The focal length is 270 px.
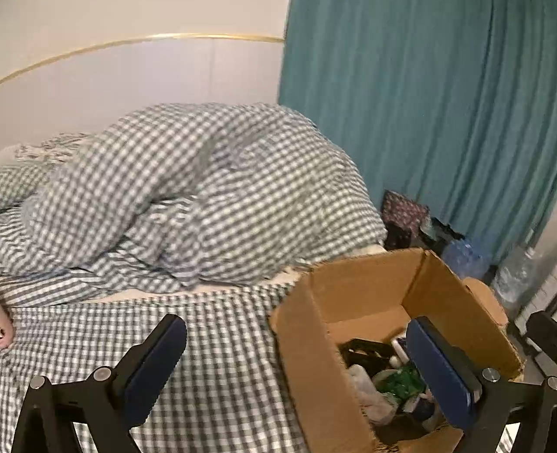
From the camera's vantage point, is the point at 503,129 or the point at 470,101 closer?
the point at 503,129

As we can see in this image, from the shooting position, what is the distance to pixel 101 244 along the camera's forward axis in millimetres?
425

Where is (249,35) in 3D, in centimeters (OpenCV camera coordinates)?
(-14.9, -88.5, 101.6)

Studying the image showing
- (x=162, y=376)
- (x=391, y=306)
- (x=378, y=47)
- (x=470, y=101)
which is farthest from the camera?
(x=470, y=101)

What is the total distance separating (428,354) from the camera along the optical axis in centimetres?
8.3

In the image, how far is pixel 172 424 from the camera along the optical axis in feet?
0.942

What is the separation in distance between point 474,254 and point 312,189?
1505 mm

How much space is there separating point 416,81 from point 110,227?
1.833 metres

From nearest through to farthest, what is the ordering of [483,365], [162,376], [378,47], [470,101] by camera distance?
[162,376] < [483,365] < [378,47] < [470,101]

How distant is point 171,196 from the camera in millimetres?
456

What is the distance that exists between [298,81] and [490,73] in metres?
1.609

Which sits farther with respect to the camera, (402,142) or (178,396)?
(402,142)

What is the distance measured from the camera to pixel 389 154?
67.28 inches

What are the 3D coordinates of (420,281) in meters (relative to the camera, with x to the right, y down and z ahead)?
(0.263, 0.101, 0.442)

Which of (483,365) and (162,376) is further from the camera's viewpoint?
(483,365)

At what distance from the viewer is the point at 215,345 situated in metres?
0.418

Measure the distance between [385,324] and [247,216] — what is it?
0.328 m

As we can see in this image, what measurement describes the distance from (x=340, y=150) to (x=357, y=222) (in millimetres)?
256

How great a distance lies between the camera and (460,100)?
1.550m

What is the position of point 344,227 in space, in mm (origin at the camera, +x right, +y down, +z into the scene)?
(139, 2, 559)

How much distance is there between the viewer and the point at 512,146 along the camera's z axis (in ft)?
4.446

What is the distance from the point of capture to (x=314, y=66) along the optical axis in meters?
1.230

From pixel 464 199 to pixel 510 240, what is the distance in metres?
0.553
